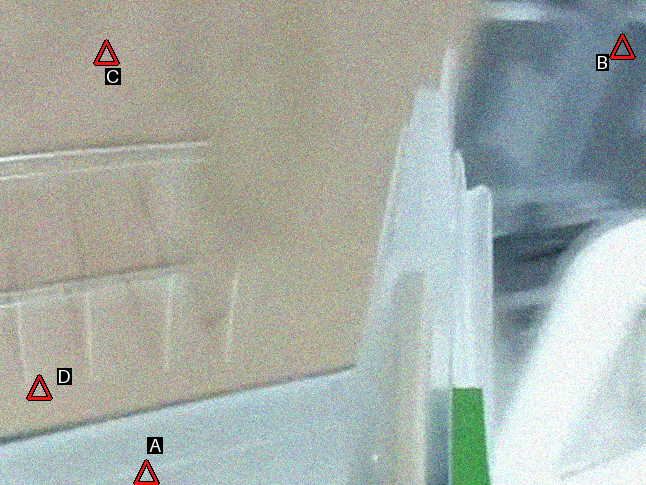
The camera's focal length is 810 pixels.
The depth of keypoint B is 1.618m.
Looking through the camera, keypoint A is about 1.368m away.
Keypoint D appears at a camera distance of 0.510m.
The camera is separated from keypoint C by 0.390m.
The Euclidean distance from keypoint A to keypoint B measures 1.274m.
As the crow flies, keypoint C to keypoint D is 0.235m.
